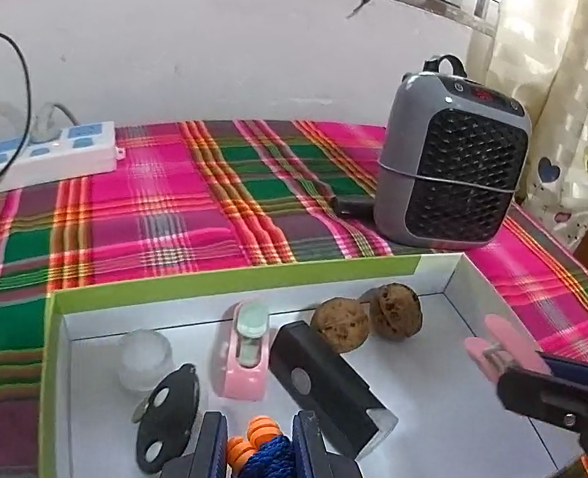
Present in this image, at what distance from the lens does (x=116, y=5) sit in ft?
1.32

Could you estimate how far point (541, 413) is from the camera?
12.4 centimetres

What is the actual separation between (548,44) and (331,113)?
42.7 centimetres

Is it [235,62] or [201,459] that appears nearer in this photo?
[201,459]

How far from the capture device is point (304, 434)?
0.323 feet

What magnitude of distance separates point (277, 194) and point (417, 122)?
135 mm

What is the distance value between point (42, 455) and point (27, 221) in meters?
0.22

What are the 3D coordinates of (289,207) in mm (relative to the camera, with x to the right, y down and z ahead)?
(-4, -26, 325)

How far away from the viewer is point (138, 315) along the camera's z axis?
0.19 metres

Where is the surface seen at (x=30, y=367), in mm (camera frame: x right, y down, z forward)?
(-130, 58, 162)

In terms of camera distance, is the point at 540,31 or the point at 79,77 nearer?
the point at 79,77

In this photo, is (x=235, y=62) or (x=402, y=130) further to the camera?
(x=235, y=62)

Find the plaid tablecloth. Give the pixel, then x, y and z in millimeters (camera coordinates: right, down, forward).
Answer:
[141,216], at (-111, -19, 282)

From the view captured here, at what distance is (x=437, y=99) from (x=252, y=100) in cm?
35.2

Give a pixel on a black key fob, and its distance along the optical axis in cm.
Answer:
(167, 420), 13.0 cm

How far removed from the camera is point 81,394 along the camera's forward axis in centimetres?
15.7

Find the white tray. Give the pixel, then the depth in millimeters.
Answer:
(423, 400), 189 millimeters

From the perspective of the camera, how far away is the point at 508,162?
270mm

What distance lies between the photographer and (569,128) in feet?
1.98

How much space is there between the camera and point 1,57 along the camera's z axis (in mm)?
367
